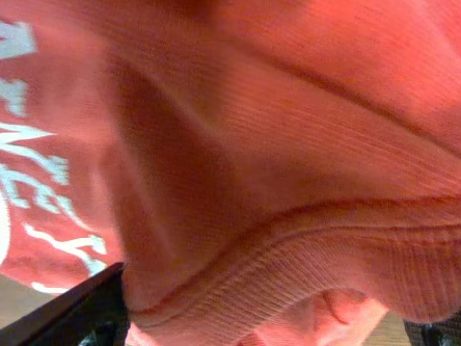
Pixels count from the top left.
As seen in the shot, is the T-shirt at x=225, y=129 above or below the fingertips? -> Above
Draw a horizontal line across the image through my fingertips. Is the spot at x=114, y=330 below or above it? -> Below
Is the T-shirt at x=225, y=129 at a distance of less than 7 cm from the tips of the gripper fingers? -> Yes
